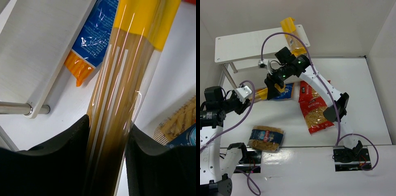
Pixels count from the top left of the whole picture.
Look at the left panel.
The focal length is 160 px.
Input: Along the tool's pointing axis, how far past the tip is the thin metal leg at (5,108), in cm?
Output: about 9.5 cm
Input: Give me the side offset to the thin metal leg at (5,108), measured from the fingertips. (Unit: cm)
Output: left: 19.6 cm
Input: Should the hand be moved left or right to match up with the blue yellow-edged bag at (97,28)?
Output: left
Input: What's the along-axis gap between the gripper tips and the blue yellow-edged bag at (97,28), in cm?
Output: about 27.8 cm
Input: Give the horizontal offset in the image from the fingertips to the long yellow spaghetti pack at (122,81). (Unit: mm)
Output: right: 13 mm
